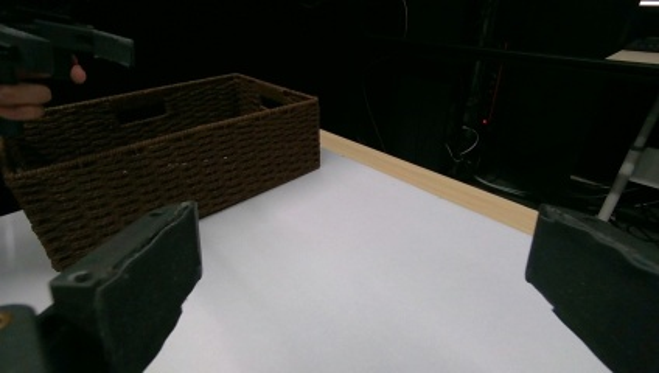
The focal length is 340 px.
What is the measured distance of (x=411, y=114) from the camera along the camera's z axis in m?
1.638

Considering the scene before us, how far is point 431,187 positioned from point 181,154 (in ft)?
1.249

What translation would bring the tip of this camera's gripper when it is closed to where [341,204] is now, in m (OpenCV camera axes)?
(0.010, 0.015, 0.367)

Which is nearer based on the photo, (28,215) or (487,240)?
(28,215)

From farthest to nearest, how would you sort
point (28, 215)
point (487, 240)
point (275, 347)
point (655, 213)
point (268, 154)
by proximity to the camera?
point (655, 213)
point (268, 154)
point (487, 240)
point (28, 215)
point (275, 347)

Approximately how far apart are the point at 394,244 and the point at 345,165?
21.2 cm

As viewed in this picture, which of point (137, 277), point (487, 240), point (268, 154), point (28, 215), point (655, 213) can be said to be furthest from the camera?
point (655, 213)

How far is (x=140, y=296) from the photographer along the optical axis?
2.61 inches

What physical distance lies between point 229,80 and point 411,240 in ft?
1.603

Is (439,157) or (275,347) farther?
(439,157)

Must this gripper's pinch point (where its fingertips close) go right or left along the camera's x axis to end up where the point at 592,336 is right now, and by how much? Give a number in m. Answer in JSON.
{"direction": "right", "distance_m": 0.048}

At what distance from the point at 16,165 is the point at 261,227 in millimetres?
265

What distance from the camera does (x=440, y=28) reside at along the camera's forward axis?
4.660 feet

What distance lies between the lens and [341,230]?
429 millimetres

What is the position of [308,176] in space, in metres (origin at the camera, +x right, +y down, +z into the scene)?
(-0.032, -0.018, 0.552)

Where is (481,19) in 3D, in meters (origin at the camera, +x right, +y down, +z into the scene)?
(0.679, -0.747, 1.486)

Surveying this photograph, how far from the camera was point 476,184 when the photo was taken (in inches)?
72.72

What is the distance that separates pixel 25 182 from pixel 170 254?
0.344 m

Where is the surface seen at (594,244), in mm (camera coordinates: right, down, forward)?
(57, 12, 72)

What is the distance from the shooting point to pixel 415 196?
0.493m

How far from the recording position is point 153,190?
392 mm

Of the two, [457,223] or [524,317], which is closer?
[524,317]

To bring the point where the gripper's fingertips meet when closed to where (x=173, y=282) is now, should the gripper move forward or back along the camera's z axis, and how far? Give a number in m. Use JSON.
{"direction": "back", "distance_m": 0.035}

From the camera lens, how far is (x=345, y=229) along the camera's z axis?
1.422 ft

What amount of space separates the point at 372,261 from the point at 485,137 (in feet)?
5.286

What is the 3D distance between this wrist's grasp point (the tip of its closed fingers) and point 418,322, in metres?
0.242

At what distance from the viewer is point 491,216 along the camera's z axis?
0.483 metres
